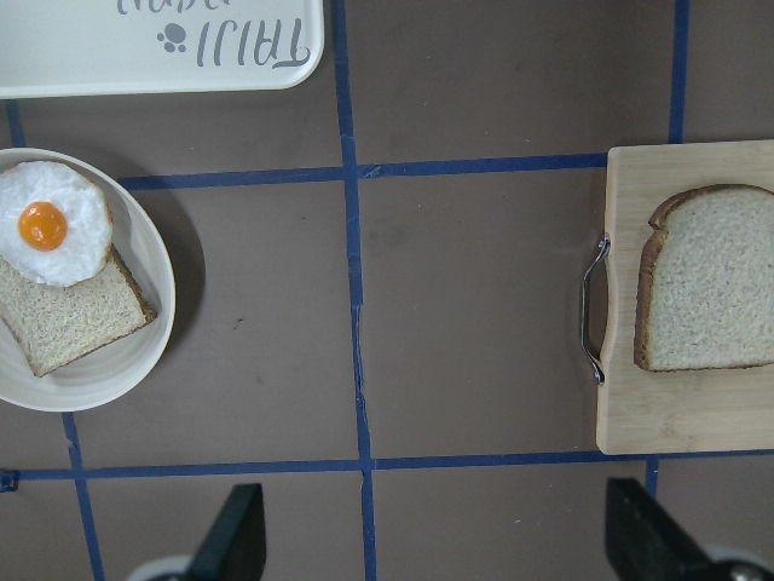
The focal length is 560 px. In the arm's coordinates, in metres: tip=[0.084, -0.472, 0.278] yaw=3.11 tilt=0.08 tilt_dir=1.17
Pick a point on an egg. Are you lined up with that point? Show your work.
Egg: at (55, 214)
Spot straight below the gripper: (416, 305)
Gap right in the picture ≈ -0.254 m
Gap up in the picture ≈ 0.075 m
Picture right, in the arm's axes = (cos(yaw), sin(yaw)) = (cos(3.11), sin(3.11)) = (-1.000, 0.032)
Picture up, in the arm's axes = (-sin(yaw), cos(yaw)) = (-0.032, -1.000)
Move = gap right × picture right + gap up × picture up = -0.254 × (-1.000, 0.032) + 0.075 × (-0.032, -1.000) = (0.252, -0.083) m
Target = tip + move = (0.084, -0.472) + (0.252, -0.083) = (0.336, -0.555) m
Length of the move = √(0.252² + (-0.083)²) = 0.265 m
Lined up (within 0.02 m)? 0.265 ≥ 0.02, so no
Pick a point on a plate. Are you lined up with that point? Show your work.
Plate: at (90, 381)
Spot straight below the gripper: (416, 305)
Gap right in the picture ≈ -0.258 m
Gap up in the picture ≈ -0.057 m
Picture right, in the arm's axes = (cos(yaw), sin(yaw)) = (cos(3.11), sin(3.11)) = (-1.000, 0.032)
Picture up, in the arm's axes = (-sin(yaw), cos(yaw)) = (-0.032, -1.000)
Move = gap right × picture right + gap up × picture up = -0.258 × (-1.000, 0.032) + (-0.057) × (-0.032, -1.000) = (0.260, 0.049) m
Target = tip + move = (0.084, -0.472) + (0.260, 0.049) = (0.344, -0.423) m
Length of the move = √(0.260² + 0.049²) = 0.265 m
Lined up (within 0.02 m)? 0.265 ≥ 0.02, so no
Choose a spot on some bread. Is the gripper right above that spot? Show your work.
Bread: at (705, 289)
Spot straight below the gripper: (416, 305)
Gap right in the picture ≈ 0.210 m
Gap up in the picture ≈ 0.014 m
Picture right, in the arm's axes = (cos(yaw), sin(yaw)) = (cos(3.11), sin(3.11)) = (-1.000, 0.032)
Picture up, in the arm's axes = (-sin(yaw), cos(yaw)) = (-0.032, -1.000)
Move = gap right × picture right + gap up × picture up = 0.210 × (-1.000, 0.032) + 0.014 × (-0.032, -1.000) = (-0.210, -0.007) m
Target = tip + move = (0.084, -0.472) + (-0.210, -0.007) = (-0.126, -0.479) m
Length of the move = √((-0.210)² + (-0.007)²) = 0.210 m
Lined up (within 0.02 m)? 0.210 ≥ 0.02, so no
